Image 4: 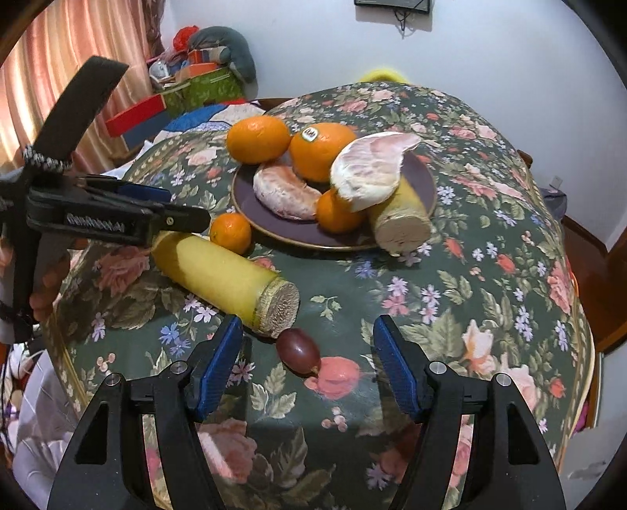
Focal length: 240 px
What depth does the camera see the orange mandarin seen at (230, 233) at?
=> Approximately 16.3 cm.
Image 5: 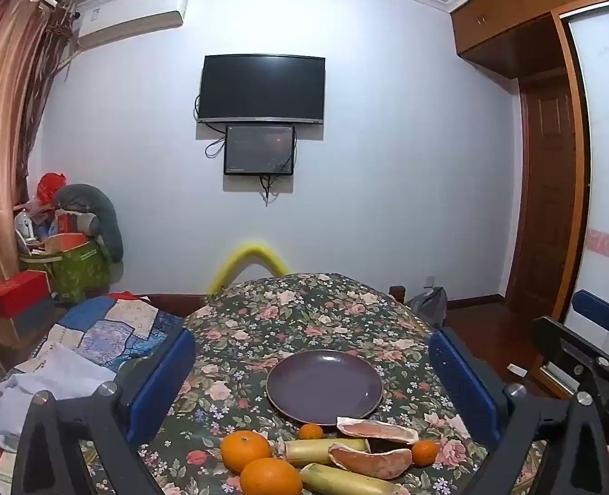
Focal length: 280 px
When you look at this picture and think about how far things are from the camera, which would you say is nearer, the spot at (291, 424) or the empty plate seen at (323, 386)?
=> The spot at (291, 424).
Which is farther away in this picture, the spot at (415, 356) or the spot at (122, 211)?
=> The spot at (122, 211).
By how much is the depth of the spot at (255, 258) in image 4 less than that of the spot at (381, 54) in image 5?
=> 131.7 cm.
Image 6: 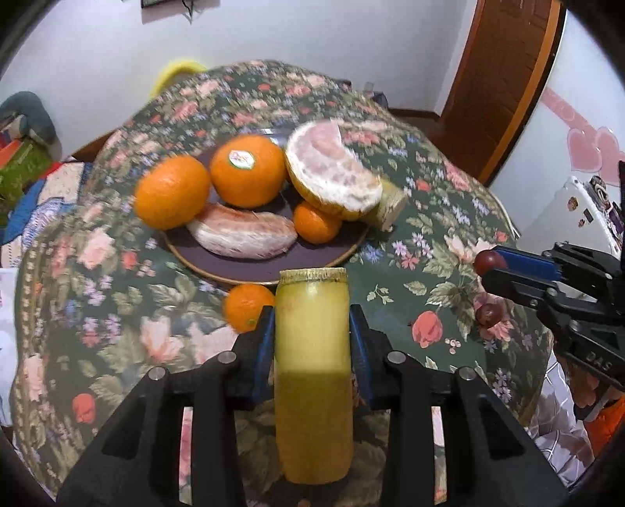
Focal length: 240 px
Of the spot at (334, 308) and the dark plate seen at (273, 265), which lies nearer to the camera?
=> The spot at (334, 308).
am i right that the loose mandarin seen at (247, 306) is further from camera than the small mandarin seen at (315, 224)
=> No.
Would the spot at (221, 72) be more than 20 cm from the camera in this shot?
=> Yes.
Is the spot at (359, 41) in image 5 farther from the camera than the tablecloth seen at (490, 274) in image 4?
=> Yes.
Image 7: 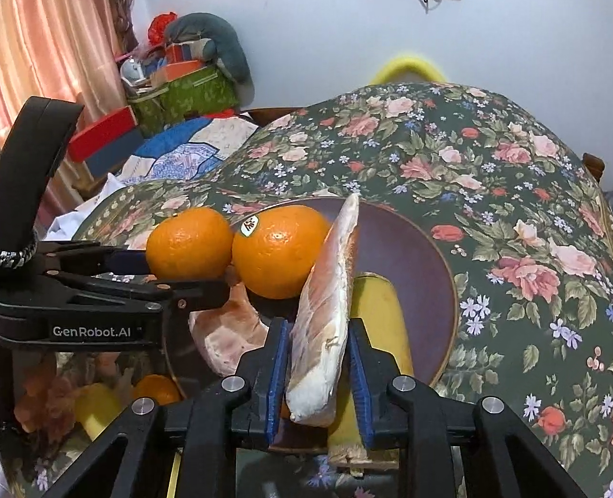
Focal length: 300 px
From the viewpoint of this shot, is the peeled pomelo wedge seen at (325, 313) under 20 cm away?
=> Yes.
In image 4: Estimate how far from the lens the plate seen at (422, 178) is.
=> Approximately 20.4 cm.
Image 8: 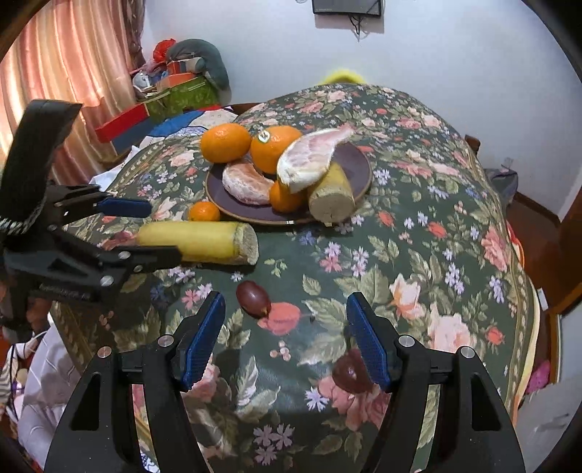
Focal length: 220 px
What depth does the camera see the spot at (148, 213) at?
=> Approximately 19.8 cm.
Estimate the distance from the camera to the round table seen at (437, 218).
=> Approximately 20.0 cm.
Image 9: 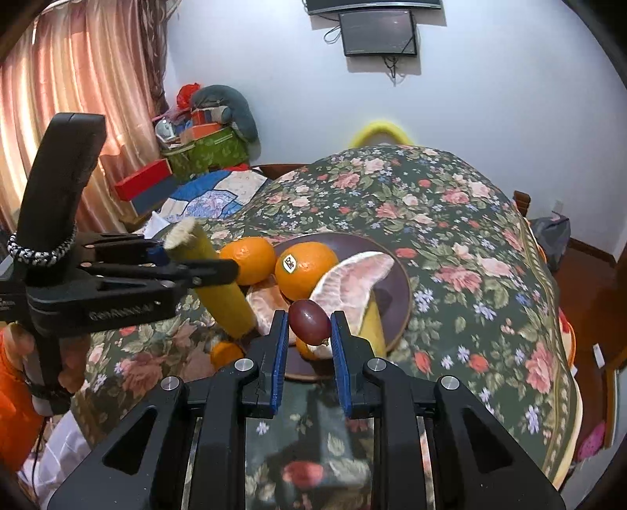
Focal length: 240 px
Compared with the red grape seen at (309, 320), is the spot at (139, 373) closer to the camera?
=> No.
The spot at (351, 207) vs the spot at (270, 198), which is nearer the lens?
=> The spot at (351, 207).
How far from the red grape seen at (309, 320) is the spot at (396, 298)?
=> Approximately 14.7 cm.
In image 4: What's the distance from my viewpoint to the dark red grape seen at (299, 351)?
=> Approximately 11.3 cm.
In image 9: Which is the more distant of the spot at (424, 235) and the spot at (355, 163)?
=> The spot at (355, 163).
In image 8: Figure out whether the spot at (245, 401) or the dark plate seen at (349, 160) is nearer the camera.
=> The spot at (245, 401).
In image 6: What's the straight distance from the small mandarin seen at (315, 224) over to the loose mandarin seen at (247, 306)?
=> Approximately 7.5 cm.
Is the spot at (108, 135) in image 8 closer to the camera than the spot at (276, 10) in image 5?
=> Yes.
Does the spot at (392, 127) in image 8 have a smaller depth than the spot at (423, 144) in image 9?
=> Yes.
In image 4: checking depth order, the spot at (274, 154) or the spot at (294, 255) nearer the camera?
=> The spot at (294, 255).
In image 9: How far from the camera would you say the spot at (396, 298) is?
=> Approximately 22.6 cm.
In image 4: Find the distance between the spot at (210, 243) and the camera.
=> Approximately 14.9 cm.
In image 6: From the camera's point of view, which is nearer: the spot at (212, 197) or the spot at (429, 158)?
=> The spot at (212, 197).
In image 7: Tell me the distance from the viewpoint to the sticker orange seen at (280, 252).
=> Approximately 16.1 cm.
